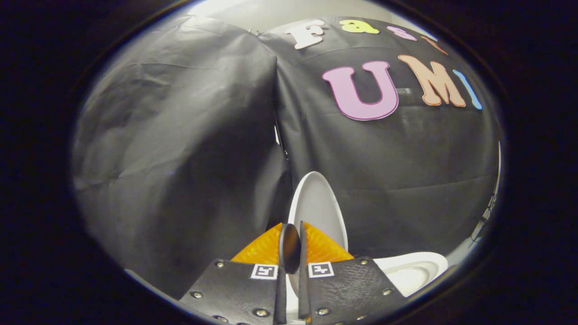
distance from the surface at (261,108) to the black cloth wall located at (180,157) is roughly 36 cm
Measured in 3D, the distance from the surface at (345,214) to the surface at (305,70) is 89 cm.
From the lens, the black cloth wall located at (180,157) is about 27 cm away.
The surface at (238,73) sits 42 cm from the camera.
